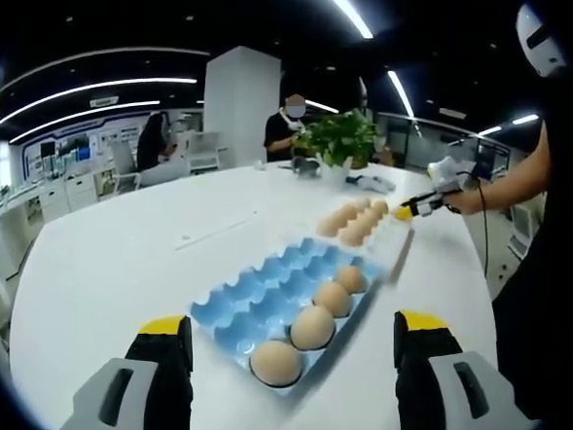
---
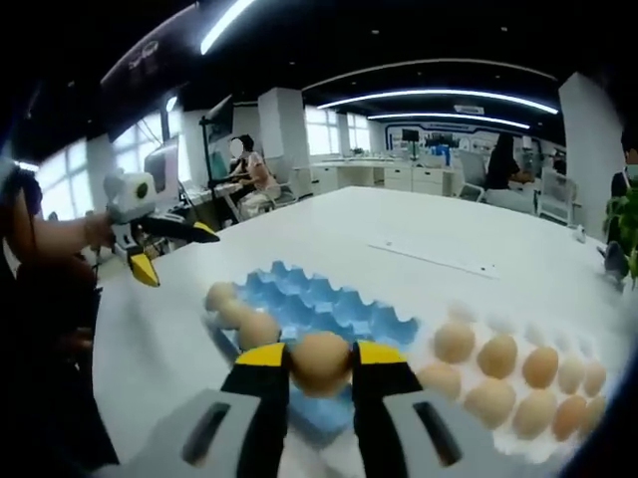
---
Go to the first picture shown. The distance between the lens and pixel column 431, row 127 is 12ft.
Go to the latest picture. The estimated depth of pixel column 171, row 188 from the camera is 2ft.
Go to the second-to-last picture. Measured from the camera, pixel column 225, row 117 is 10ft away.
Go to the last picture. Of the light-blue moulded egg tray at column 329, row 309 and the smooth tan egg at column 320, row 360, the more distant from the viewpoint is the light-blue moulded egg tray.
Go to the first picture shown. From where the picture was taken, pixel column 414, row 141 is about 13ft away.
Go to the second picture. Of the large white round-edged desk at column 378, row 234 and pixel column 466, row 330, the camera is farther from the large white round-edged desk at column 378, row 234.
